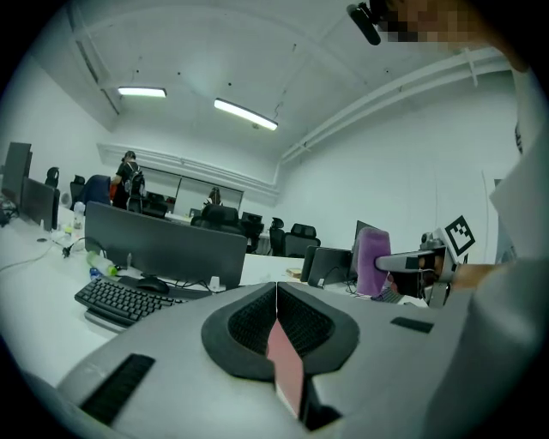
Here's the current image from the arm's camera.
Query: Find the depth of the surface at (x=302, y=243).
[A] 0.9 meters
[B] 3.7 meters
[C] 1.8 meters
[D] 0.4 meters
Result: [C]
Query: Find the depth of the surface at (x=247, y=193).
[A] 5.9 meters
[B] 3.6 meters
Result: [B]
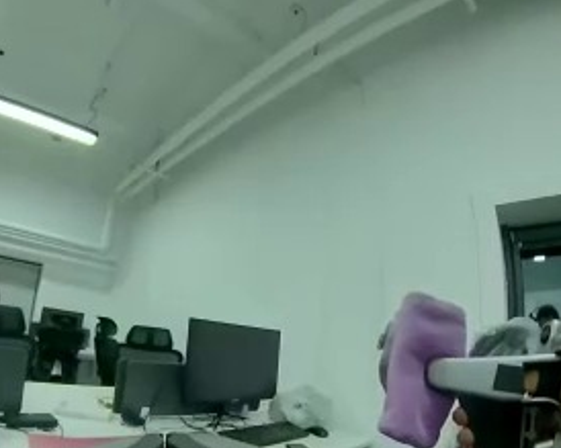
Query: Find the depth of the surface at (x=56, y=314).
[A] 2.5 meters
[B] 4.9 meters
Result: [A]
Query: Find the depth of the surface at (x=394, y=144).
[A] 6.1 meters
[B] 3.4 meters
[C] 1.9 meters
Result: [C]
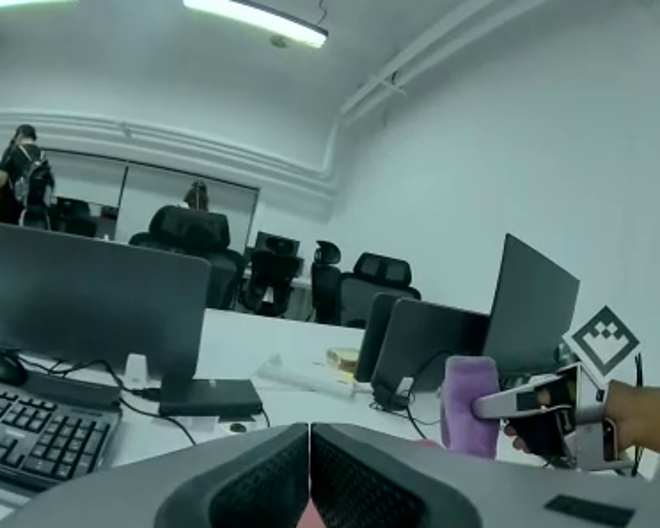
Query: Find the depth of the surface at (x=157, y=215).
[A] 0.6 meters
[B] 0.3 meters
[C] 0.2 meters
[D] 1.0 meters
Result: [D]
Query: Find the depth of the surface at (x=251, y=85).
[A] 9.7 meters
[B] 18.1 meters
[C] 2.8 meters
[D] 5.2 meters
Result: [C]
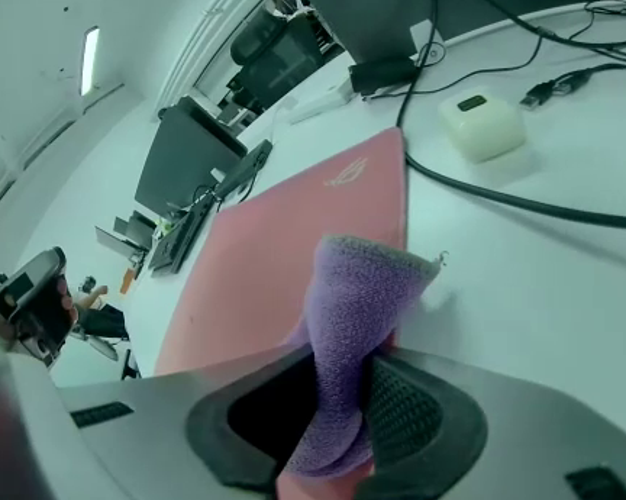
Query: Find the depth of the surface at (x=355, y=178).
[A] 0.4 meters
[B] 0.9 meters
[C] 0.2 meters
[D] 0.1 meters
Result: [C]
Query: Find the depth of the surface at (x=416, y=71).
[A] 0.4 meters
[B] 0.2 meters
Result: [B]
